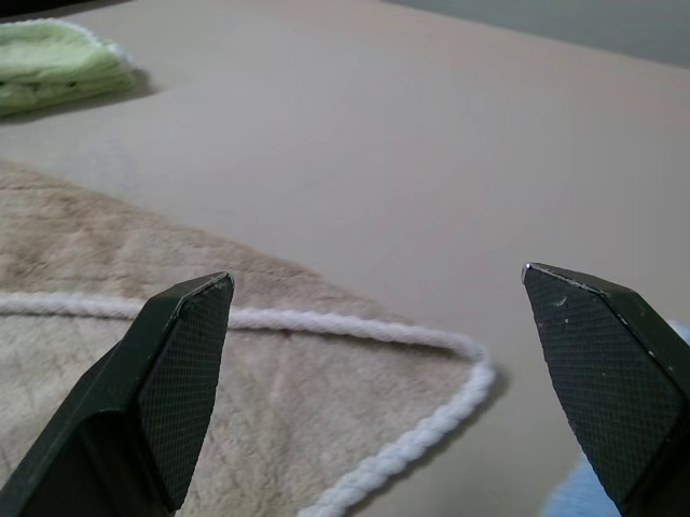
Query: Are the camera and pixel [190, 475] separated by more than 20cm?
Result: no
